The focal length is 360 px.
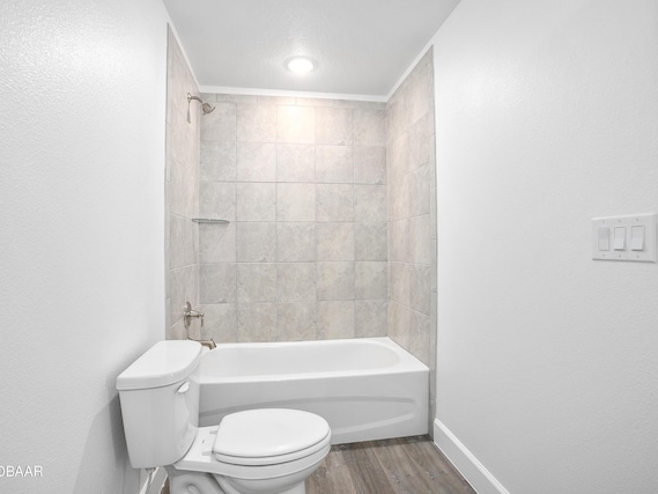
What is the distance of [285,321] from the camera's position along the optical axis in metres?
2.85

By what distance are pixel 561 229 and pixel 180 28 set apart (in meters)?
2.16

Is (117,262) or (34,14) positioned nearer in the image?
(34,14)

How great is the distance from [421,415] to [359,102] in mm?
2347

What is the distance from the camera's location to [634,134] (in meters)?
0.98

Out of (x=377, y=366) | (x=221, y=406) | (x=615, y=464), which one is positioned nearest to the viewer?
(x=615, y=464)

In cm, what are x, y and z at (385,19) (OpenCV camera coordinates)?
(31, -124, 199)

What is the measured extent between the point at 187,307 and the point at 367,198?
159cm

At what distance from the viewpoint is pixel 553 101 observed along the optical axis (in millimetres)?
1258

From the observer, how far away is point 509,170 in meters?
1.50

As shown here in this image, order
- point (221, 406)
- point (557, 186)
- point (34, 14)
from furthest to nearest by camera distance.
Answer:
1. point (221, 406)
2. point (557, 186)
3. point (34, 14)

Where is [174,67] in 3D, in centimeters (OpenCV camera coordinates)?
(-88, -101, 203)

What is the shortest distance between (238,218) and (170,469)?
5.84 feet

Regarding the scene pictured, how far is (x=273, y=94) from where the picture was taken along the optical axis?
283 cm

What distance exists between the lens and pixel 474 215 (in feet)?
5.83

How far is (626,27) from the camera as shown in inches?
39.4

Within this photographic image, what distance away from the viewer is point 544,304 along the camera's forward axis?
1.31 m

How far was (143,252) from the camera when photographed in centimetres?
155

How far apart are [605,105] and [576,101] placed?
115mm

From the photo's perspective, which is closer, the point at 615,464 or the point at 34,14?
the point at 34,14

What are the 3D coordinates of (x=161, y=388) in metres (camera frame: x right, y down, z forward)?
(-0.57, 0.48, 1.21)

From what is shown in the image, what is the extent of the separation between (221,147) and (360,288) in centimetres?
155

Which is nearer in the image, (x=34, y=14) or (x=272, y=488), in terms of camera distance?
(x=34, y=14)
